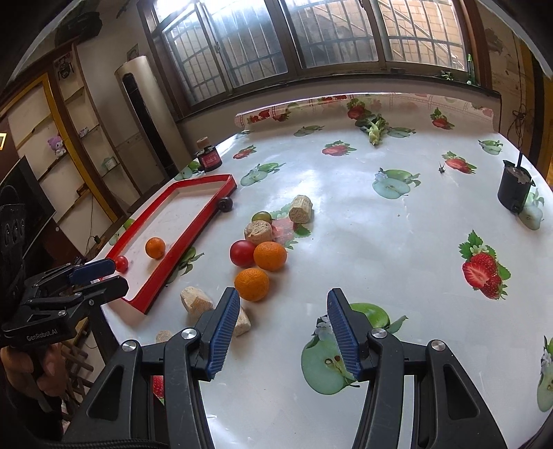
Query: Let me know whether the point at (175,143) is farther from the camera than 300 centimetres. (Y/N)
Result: N
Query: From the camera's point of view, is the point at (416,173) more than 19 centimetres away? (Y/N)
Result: Y
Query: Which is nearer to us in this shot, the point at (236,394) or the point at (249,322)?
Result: Looks like the point at (236,394).
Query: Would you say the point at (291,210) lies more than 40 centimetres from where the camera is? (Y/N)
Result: N
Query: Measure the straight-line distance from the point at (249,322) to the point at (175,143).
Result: I'd say 215.8 centimetres.
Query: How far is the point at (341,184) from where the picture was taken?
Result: Roughly 32.6 centimetres from the viewpoint.
